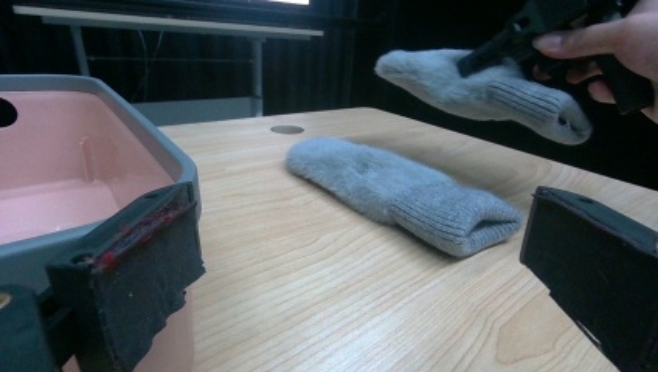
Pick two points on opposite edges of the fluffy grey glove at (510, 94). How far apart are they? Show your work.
Real size ≈ 19.7 cm
Edge pixels: (379, 60), (584, 114)
Size in the image = √((584 - 379)² + (114 - 60)²) = 212 px
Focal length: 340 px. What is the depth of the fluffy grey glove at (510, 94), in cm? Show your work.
Distance = focal length × real size / size in the image = 340 × 19.7 / 212 = 31.6 cm
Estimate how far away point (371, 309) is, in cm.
18.2
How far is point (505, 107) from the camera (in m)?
0.28
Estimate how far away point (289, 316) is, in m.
0.17
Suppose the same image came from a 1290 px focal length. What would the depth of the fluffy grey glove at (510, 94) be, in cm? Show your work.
Distance = focal length × real size / size in the image = 1290 × 19.7 / 212 = 119.9 cm
